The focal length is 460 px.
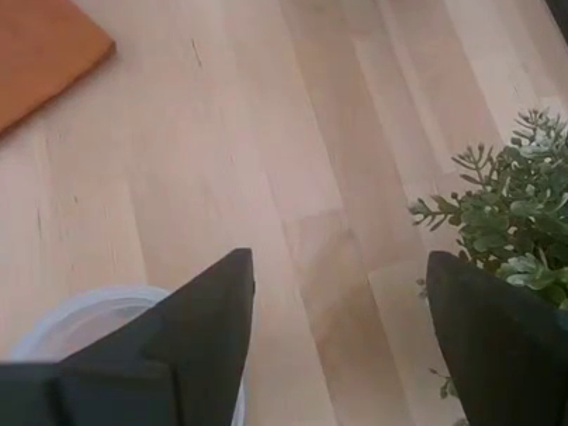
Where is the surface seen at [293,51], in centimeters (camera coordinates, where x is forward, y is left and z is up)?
(35.1, -0.7, 12.6)

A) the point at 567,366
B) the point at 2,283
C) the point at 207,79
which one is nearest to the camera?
the point at 567,366

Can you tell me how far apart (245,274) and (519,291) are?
0.05 meters

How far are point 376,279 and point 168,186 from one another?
154 mm

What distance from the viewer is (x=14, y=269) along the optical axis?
0.29 meters

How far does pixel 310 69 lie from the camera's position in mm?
349

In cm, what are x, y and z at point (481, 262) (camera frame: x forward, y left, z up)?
(18.2, -8.0, -2.0)

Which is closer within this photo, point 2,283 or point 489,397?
point 489,397

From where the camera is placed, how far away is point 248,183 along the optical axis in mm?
319

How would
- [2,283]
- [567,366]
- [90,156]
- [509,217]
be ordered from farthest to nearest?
[90,156]
[2,283]
[509,217]
[567,366]

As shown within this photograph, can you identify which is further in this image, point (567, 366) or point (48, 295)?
point (48, 295)

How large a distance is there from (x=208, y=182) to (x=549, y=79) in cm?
29.6

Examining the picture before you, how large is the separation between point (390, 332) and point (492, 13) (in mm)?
288

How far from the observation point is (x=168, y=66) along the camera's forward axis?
0.34m

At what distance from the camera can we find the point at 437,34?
0.37 m

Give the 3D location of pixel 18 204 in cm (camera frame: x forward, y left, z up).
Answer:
(29.8, 16.9, 0.6)

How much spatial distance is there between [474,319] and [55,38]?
341mm

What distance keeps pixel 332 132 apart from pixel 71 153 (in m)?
0.18

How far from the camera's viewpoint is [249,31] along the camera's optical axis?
351 mm

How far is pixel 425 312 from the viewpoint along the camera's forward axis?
308mm

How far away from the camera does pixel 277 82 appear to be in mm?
343

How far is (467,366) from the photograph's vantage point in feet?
0.28

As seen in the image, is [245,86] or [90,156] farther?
[245,86]
